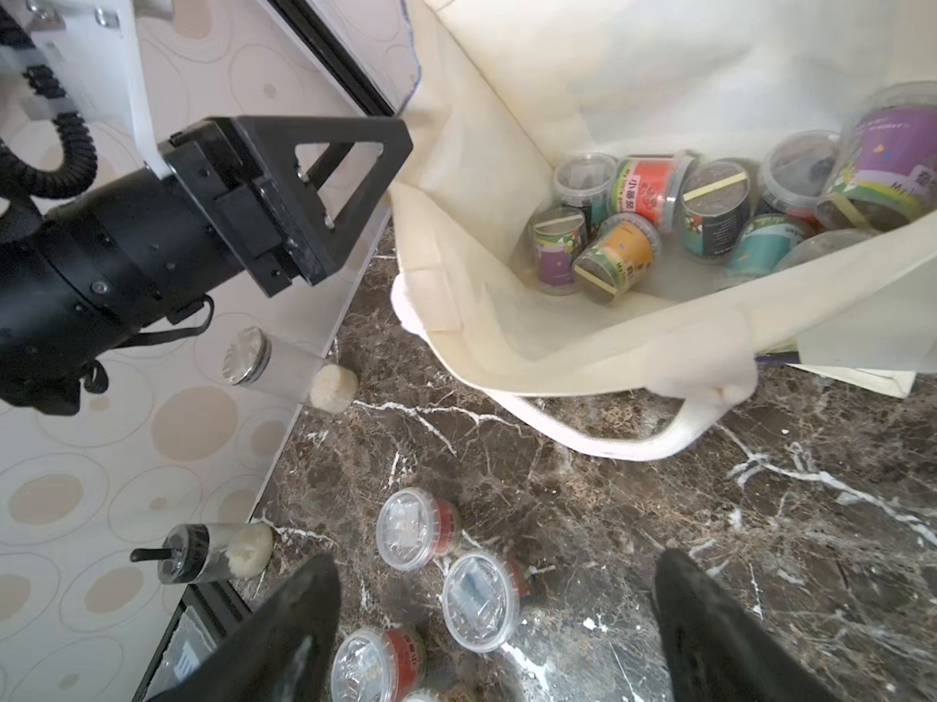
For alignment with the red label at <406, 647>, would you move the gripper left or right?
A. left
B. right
A
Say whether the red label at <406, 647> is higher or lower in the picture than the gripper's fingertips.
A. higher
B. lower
B
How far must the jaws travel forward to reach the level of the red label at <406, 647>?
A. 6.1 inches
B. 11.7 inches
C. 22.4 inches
A
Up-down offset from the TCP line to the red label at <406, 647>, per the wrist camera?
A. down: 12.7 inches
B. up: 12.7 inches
A
